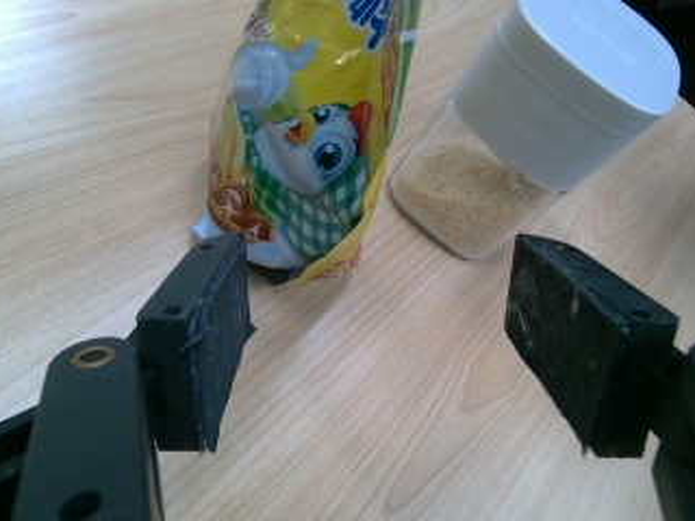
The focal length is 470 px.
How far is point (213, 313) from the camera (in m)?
0.081
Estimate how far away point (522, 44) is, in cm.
17.9
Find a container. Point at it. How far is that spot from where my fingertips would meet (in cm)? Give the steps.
Where the fingertips would meet: pixel (374, 268), depth ≈ 11.2 cm
Container: pixel (567, 85), depth ≈ 17.6 cm
Ahead = object depth - fingertip depth = 17.6 - 11.2 = 6.4 cm
Right of the fingertips ≈ 7.9 cm
Down from the fingertips ≈ -6.8 cm
Total distance = √(ahead² + right² + down²) = √(6.4² + 7.9² + (-6.8)²) = 12.2 cm
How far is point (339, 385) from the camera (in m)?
0.199
